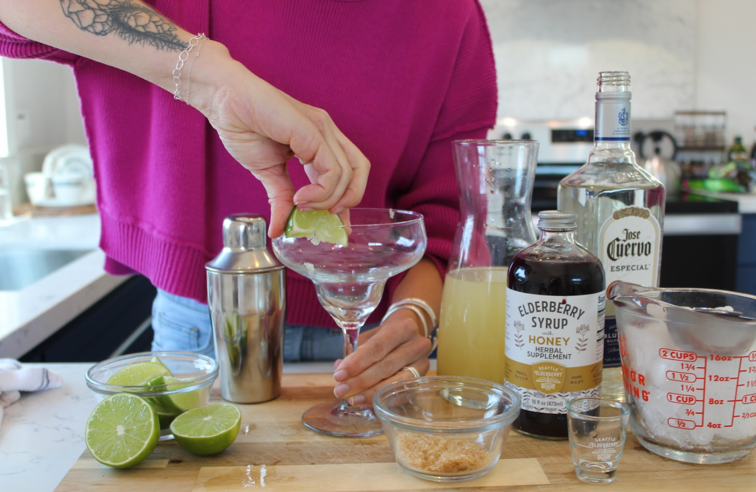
Tell me the distance from the camera to the clear glass carafe.
Looks like 85.2 centimetres.
depth from camera for the point at (134, 416)
Around 76.5 centimetres.
Is it the case that the small glass bowl located at (447, 424) is closer to the camera than the stainless steel cocktail shaker?
yes
